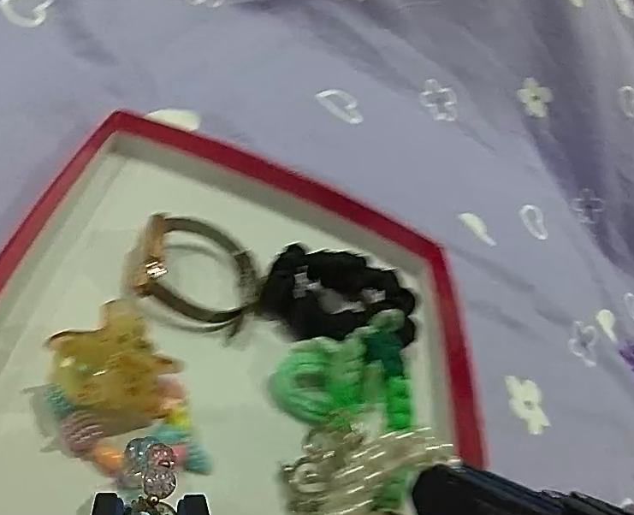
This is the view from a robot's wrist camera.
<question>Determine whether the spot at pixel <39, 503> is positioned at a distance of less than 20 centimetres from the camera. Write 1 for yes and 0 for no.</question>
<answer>1</answer>
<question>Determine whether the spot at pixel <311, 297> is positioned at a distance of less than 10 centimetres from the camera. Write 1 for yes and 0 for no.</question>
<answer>0</answer>
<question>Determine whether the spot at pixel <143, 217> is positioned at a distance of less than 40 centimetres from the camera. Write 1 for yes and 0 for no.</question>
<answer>1</answer>
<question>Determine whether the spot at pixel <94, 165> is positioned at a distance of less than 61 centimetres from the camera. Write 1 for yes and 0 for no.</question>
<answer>1</answer>
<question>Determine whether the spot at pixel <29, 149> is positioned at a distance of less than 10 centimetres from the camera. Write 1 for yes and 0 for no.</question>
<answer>0</answer>
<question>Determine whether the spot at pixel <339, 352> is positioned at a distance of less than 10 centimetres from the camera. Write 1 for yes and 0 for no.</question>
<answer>0</answer>
